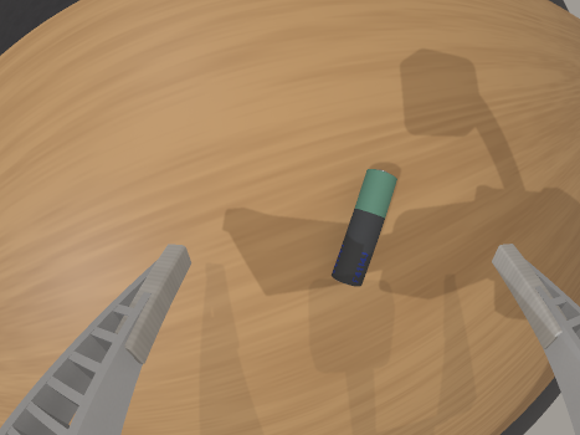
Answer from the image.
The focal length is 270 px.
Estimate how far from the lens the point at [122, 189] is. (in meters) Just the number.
0.10

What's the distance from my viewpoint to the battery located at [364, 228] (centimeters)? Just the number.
11

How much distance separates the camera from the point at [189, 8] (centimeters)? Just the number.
10

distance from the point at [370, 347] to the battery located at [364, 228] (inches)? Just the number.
3

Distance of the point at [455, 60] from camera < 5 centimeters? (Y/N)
N

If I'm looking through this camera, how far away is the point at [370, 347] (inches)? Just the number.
5

